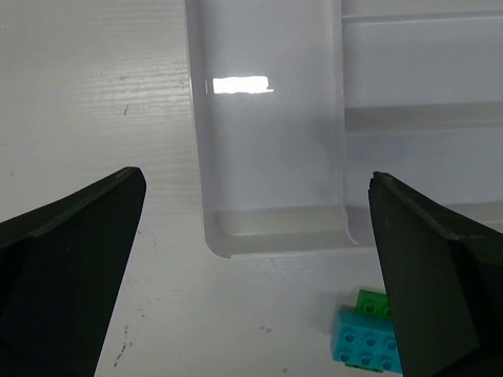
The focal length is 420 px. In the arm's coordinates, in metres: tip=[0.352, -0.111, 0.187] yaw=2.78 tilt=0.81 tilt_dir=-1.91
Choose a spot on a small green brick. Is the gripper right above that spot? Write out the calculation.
Small green brick: at (370, 304)
Going straight down, the gripper lands at: (266, 137)
Error right in the image ≈ 0.084 m
Error up in the image ≈ -0.131 m
Image right, in the arm's axes = (cos(yaw), sin(yaw)) = (cos(2.78), sin(2.78)) = (-0.935, 0.354)
Image up, in the arm's axes = (-sin(yaw), cos(yaw)) = (-0.354, -0.935)
Move = error right × image right + error up × image up = 0.084 × (-0.935, 0.354) + (-0.131) × (-0.354, -0.935) = (-0.032, 0.152) m
New position = tip + move = (0.352, -0.111) + (-0.032, 0.152) = (0.320, 0.041) m
Length of the move = √((-0.032)² + 0.152²) = 0.155 m
Lined up (within 0.02 m)? 0.155 ≥ 0.02, so no
